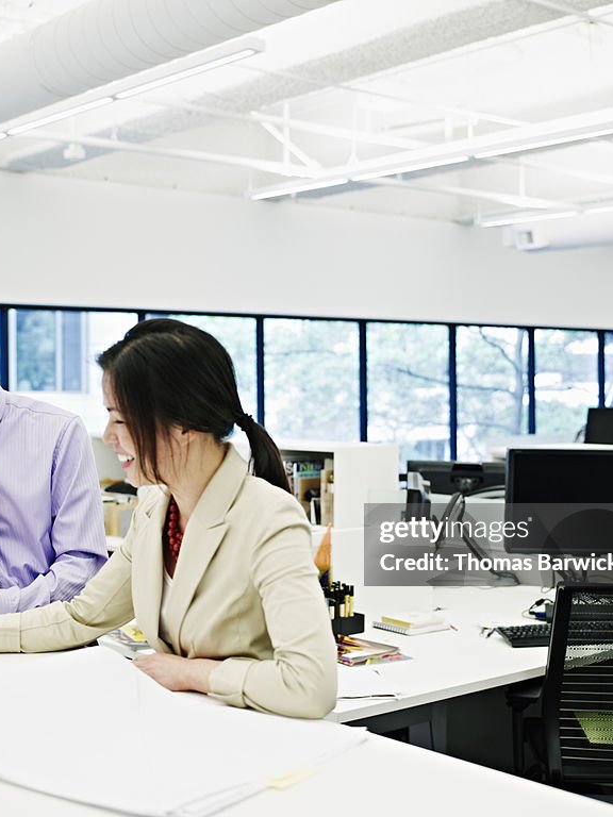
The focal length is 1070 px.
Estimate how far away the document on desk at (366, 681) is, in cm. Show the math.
Edge pixels: (338, 690), (401, 691)
True span ≈ 15.0 cm
Span in pixels = √((401 − 338)² + (691 − 690)²) = 63 px
Distance = focal length × true span ÷ span in pixels = 1070 × 15.0 ÷ 63 = 254.8 cm
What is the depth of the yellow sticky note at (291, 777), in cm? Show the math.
Edge pixels: (267, 787), (316, 769)
True span ≈ 5.6 cm
Span in pixels = √((316 − 267)² + (787 − 769)²) = 52 px
Distance = focal length × true span ÷ span in pixels = 1070 × 5.6 ÷ 52 = 115.2 cm
